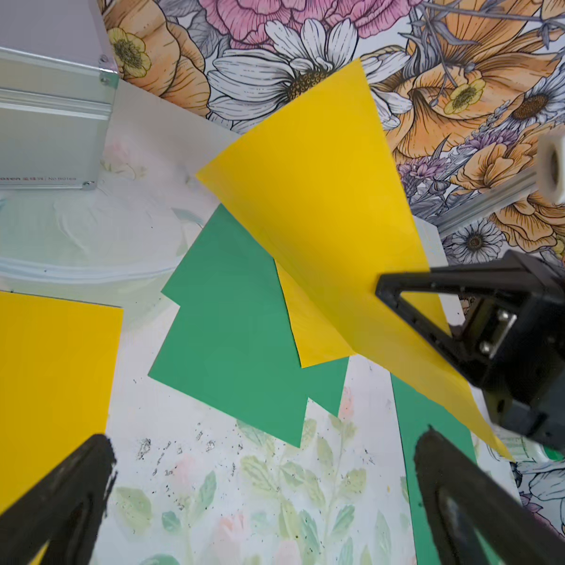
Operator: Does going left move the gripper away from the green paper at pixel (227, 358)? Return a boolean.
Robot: false
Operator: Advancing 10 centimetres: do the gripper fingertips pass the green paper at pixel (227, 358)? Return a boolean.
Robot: false
